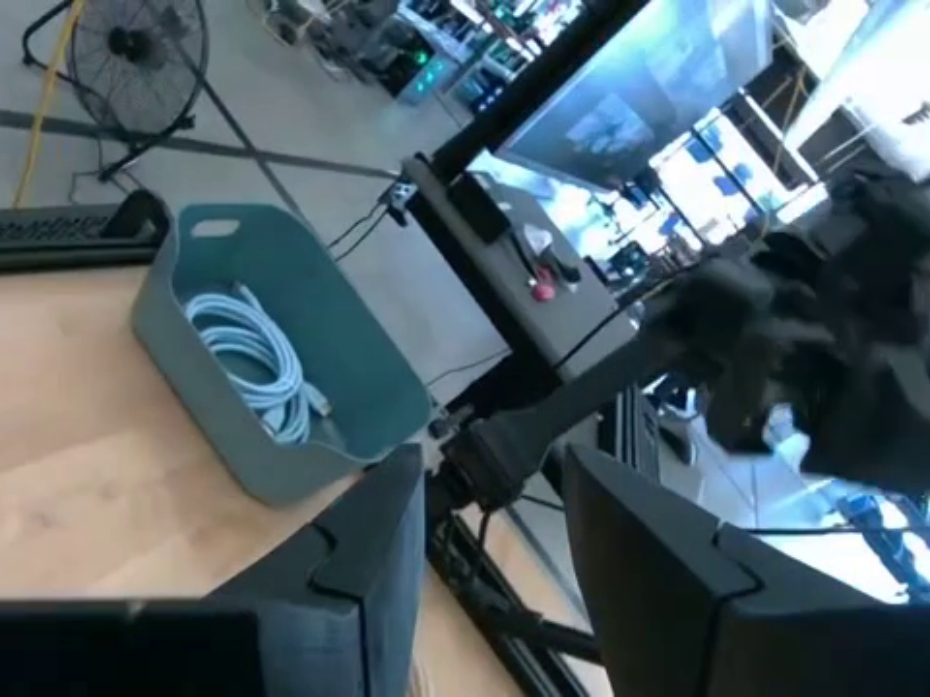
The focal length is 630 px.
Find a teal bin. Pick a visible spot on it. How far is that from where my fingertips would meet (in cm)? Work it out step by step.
Where the fingertips would meet: pixel (491, 464), depth ≈ 11.0 cm
Teal bin: pixel (266, 252), depth ≈ 65.9 cm
Ahead = object depth - fingertip depth = 65.9 - 11.0 = 54.9 cm
Right of the fingertips ≈ -18.5 cm
Down from the fingertips ≈ -12.7 cm
Distance = √(ahead² + right² + down²) = √(54.9² + (-18.5)² + (-12.7)²) = 59.3 cm
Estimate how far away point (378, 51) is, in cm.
450.4
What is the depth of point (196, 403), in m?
0.550
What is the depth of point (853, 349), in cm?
28.4
